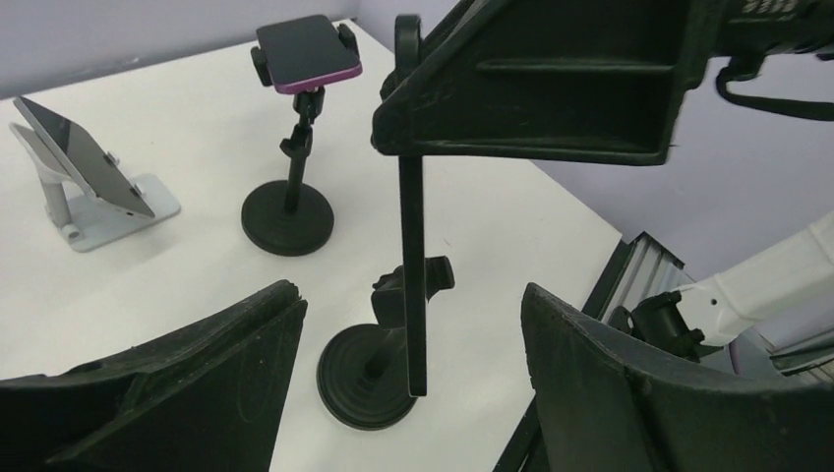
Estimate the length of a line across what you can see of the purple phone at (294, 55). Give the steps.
True size ≈ 6.8 cm
Edges: (266, 64), (341, 42)
Size in pixels = √((341 − 266)² + (64 − 42)²) = 78 px
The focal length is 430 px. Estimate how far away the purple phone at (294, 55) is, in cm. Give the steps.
Depth = focal length × true size ÷ size in pixels = 430 × 6.8 ÷ 78 = 37.5 cm
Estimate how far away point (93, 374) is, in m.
0.069
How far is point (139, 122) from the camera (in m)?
0.546
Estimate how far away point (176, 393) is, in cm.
7.5
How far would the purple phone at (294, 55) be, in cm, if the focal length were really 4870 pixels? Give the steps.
Depth = focal length × true size ÷ size in pixels = 4870 × 6.8 ÷ 78 = 424.6 cm
